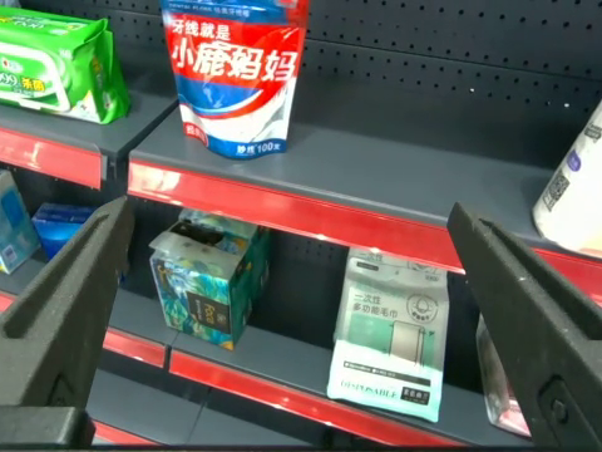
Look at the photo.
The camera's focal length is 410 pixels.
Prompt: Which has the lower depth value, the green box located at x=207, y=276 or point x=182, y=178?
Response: point x=182, y=178

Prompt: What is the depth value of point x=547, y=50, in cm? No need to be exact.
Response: 54 cm

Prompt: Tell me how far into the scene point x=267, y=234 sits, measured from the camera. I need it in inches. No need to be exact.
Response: 28 in

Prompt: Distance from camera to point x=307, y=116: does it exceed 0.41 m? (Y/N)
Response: Y

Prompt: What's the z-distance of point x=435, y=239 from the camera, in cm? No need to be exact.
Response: 40 cm

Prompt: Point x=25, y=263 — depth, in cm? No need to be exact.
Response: 72 cm

